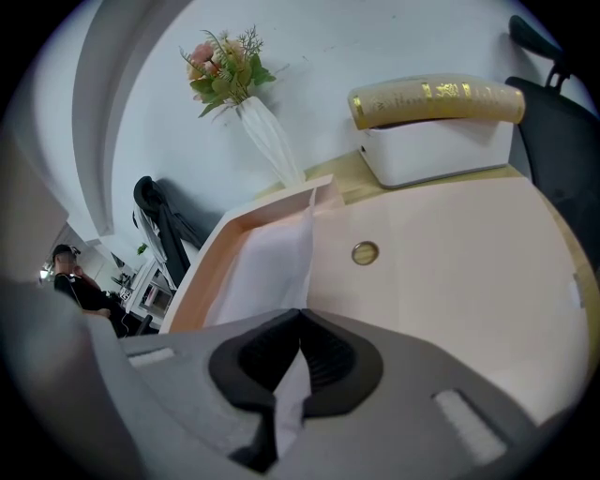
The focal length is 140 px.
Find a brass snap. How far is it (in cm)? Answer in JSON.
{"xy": [365, 250], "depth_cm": 14.8}
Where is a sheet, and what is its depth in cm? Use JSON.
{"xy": [266, 266], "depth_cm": 20.0}
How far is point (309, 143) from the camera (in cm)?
32.9
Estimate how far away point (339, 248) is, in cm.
16.5
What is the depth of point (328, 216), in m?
0.209
